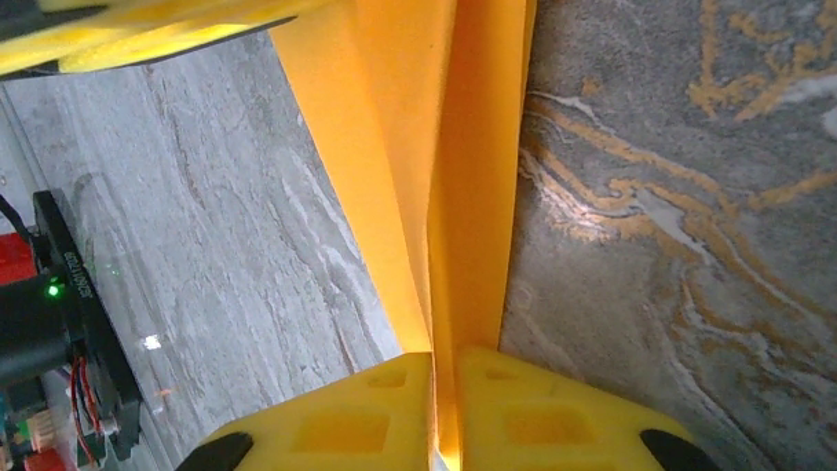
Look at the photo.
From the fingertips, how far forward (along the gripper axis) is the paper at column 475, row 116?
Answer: Roughly 0.2 inches.
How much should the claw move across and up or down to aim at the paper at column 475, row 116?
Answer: 0.1 inches right / 1.8 inches up.
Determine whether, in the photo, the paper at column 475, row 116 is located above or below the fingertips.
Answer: Above.
